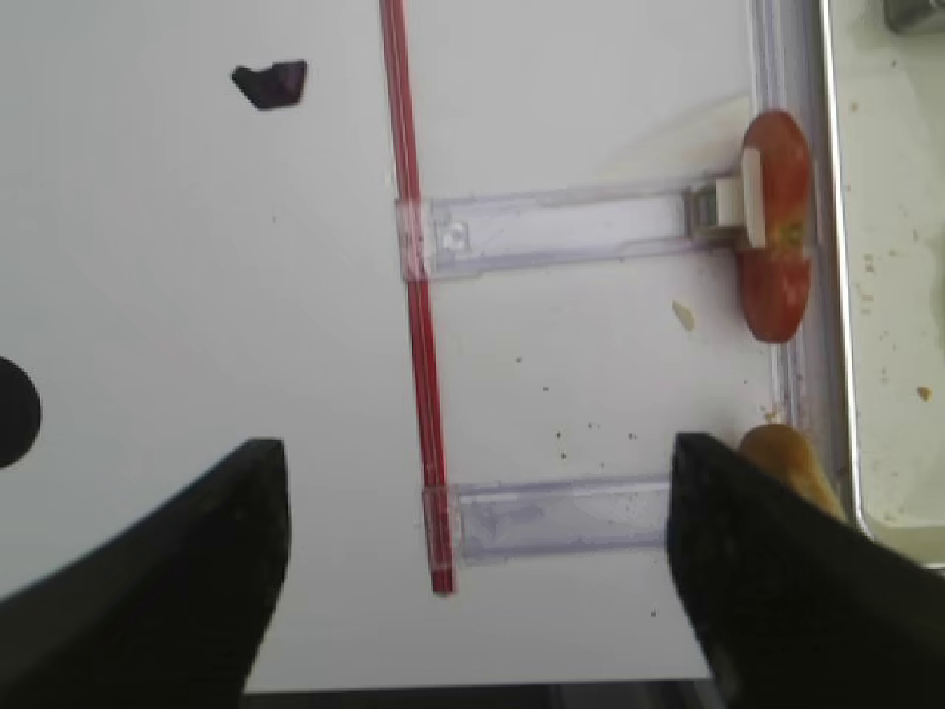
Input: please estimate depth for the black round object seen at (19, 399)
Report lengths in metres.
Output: It's about 0.363 m away.
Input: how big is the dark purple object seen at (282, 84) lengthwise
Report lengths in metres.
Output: 0.031 m or so.
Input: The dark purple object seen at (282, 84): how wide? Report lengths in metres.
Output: Somewhere near 0.019 m.
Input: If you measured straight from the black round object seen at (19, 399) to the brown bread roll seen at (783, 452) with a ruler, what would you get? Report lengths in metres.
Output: About 0.353 m apart.
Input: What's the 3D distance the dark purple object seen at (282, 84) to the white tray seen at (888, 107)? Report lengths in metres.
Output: Close to 0.274 m.
